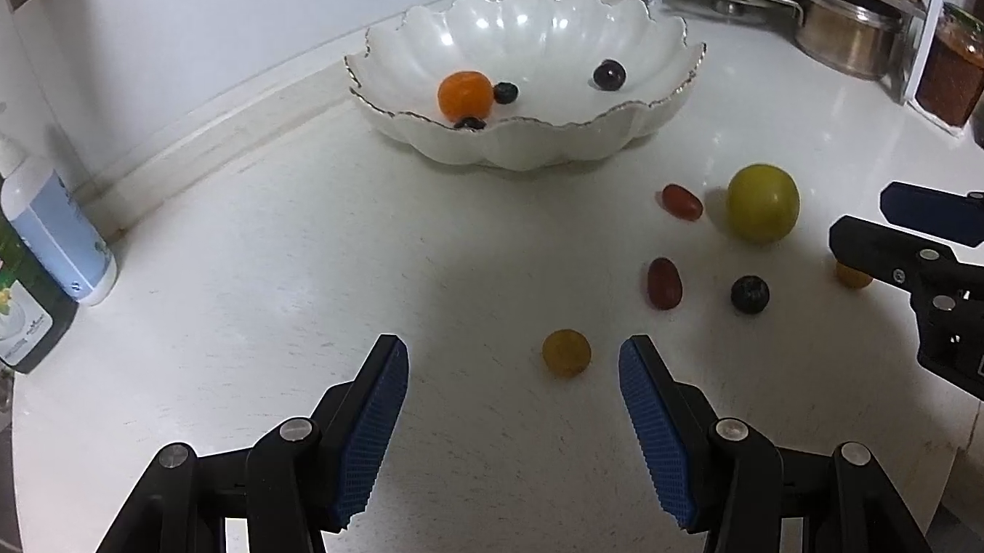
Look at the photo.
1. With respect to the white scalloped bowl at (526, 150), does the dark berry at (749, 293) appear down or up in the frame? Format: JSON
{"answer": "down"}
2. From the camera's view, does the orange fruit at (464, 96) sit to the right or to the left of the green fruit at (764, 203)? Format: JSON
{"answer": "left"}
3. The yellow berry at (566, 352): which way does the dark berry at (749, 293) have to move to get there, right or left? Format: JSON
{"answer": "left"}
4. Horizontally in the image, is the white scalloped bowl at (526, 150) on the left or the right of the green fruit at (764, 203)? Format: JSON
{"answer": "left"}
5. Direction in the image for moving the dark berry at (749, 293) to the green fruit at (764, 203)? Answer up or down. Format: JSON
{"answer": "up"}
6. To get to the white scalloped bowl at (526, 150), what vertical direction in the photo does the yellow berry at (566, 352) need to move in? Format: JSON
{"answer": "up"}
